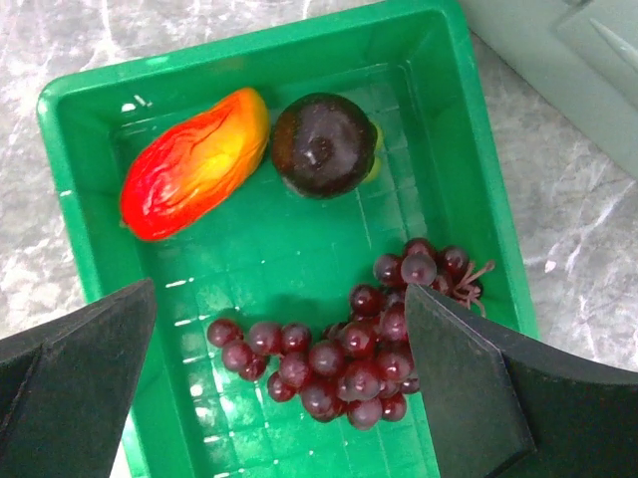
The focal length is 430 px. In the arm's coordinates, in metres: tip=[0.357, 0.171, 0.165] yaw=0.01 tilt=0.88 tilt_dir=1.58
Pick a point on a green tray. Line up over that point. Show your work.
Green tray: at (272, 256)
Where the gripper would land: (290, 266)
Offset right in the picture ≈ -0.012 m
Offset up in the picture ≈ 0.007 m
Picture right, in the arm's axes = (cos(yaw), sin(yaw)) = (cos(0.01), sin(0.01)) = (1.000, 0.010)
Picture up, in the arm's axes = (-sin(yaw), cos(yaw)) = (-0.010, 1.000)
Move = offset right × picture right + offset up × picture up = -0.012 × (1.000, 0.010) + 0.007 × (-0.010, 1.000) = (-0.012, 0.007) m
New position = tip + move = (0.357, 0.171) + (-0.012, 0.007) = (0.345, 0.178) m
Length of the move = √((-0.012)² + 0.007²) = 0.014 m
Lined up before moving (within 0.02 m)? 0.014 < 0.02, so yes
